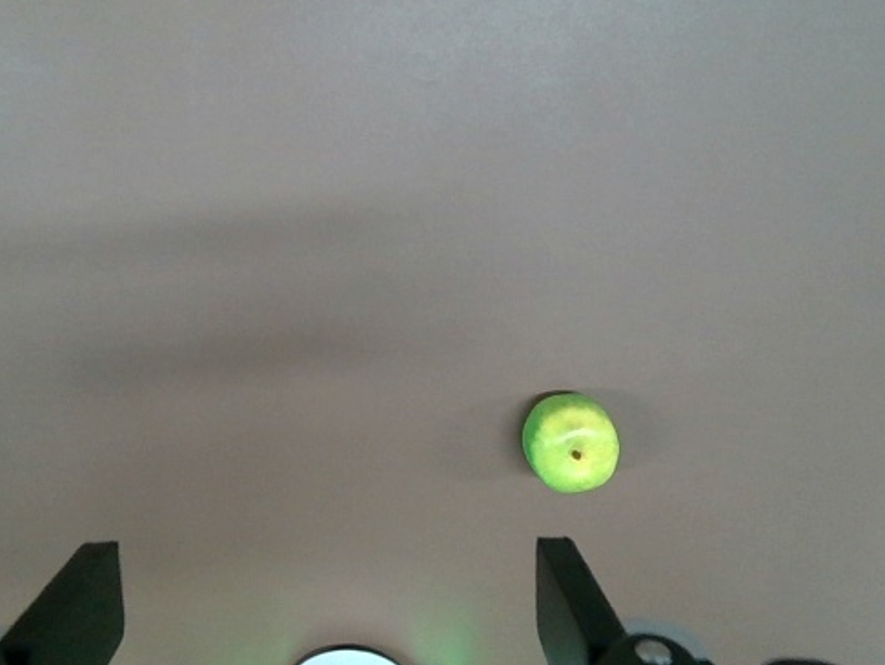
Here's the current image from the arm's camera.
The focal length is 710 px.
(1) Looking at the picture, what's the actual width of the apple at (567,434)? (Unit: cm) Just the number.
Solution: 7.7
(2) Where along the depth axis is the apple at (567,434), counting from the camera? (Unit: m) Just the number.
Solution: 0.577
